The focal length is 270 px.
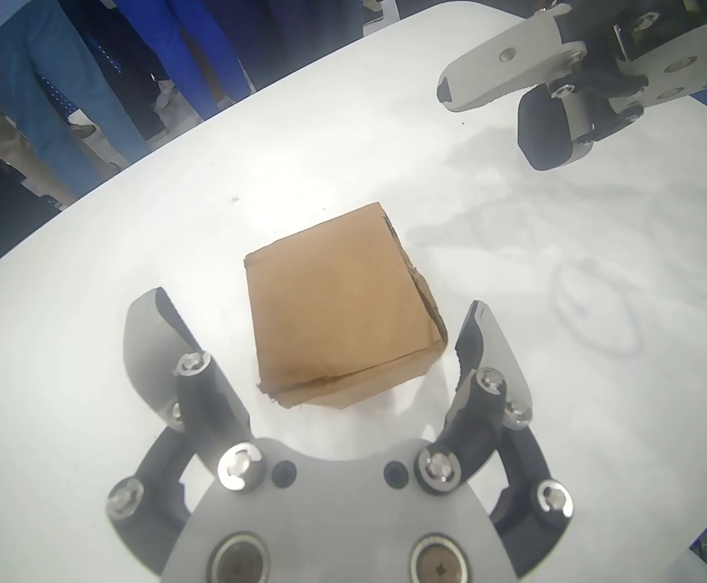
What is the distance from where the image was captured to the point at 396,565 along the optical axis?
0.146 feet

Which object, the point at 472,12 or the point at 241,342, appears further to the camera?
the point at 472,12

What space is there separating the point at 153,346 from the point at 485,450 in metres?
0.10

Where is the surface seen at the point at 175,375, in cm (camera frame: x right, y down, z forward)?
(-4.7, 2.4, 7.2)

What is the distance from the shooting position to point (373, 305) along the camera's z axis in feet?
0.40

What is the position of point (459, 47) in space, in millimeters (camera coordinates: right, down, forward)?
(154, -324, 330)

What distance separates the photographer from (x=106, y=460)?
19.4 cm

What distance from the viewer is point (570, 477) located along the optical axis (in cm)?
14.0

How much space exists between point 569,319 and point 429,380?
105mm

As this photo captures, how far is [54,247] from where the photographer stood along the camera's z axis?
327 mm

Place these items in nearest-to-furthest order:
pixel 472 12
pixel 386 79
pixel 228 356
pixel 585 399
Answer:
pixel 585 399, pixel 228 356, pixel 386 79, pixel 472 12

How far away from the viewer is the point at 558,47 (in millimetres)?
88

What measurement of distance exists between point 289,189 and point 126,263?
20.1cm

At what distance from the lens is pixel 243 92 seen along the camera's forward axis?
1452mm

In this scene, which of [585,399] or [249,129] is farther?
[249,129]

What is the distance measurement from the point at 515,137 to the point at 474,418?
0.951 ft

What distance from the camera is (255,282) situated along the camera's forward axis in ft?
0.46

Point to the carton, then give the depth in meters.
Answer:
(337, 308), 0.123 meters
